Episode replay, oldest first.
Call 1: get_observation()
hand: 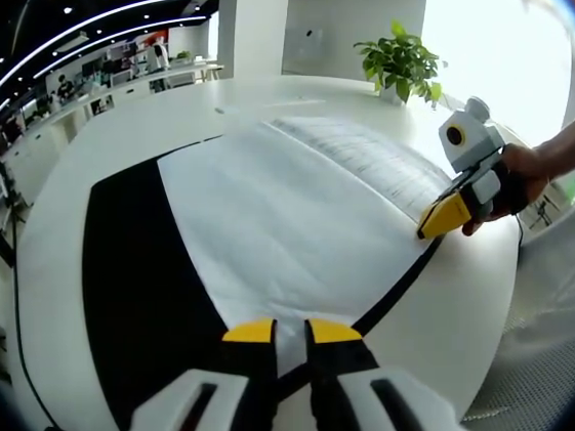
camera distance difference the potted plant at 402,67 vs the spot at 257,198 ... 38.4 centimetres
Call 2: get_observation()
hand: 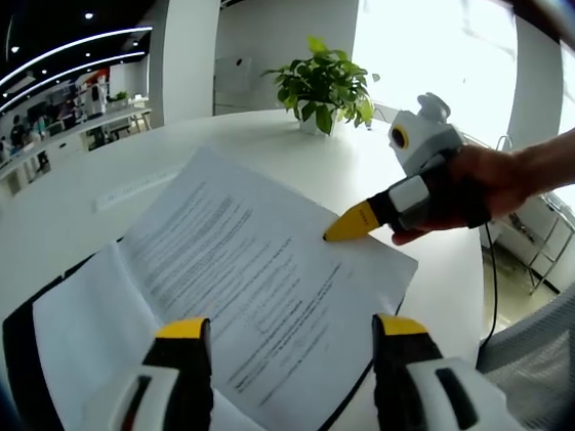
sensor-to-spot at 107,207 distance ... 29.1 centimetres
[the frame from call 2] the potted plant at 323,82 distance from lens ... 59.7 centimetres
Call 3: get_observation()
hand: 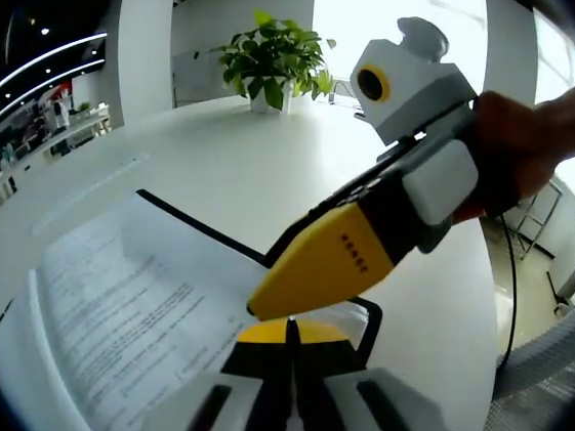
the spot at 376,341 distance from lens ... 11.6 centimetres
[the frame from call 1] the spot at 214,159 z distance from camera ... 25.3 centimetres
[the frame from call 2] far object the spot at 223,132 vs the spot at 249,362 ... the spot at 223,132
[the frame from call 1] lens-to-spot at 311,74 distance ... 277.0 centimetres
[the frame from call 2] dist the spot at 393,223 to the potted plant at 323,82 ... 60.0 centimetres
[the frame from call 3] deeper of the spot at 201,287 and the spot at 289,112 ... the spot at 289,112
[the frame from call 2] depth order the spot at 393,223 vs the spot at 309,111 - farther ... the spot at 309,111
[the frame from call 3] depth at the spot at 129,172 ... 29.9 centimetres
